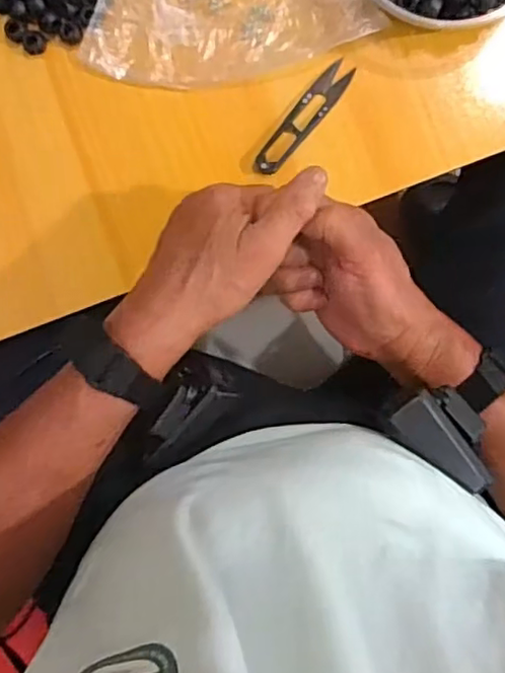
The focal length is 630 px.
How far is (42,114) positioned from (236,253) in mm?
233

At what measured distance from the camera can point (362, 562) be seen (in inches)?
11.78

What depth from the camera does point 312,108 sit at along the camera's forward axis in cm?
45.6

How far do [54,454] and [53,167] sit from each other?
0.774ft

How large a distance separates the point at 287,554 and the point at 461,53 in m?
0.369

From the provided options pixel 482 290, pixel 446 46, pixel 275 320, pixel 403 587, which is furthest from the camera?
pixel 275 320

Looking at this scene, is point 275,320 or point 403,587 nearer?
point 403,587

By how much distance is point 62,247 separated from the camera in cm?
49.7

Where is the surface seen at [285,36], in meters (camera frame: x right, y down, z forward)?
(0.025, -0.227, 0.450)

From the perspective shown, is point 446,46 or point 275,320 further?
point 275,320

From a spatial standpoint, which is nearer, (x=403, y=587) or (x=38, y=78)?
(x=403, y=587)

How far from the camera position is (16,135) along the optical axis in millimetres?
492

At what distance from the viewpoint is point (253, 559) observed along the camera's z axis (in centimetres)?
30.3

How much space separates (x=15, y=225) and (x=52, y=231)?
0.030 m

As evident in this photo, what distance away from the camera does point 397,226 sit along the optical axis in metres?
0.519

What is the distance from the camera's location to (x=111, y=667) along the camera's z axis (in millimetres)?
282

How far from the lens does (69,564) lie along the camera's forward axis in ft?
1.366

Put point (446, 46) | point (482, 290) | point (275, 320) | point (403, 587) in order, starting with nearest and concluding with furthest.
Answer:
point (403, 587) < point (446, 46) < point (482, 290) < point (275, 320)

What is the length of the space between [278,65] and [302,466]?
29.2cm

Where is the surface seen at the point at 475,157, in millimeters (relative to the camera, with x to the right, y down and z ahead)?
(165, -134, 452)

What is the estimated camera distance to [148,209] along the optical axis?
48.3cm

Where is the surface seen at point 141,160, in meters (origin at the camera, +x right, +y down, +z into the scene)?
(-0.086, -0.138, 0.479)

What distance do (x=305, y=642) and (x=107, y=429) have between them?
169 millimetres
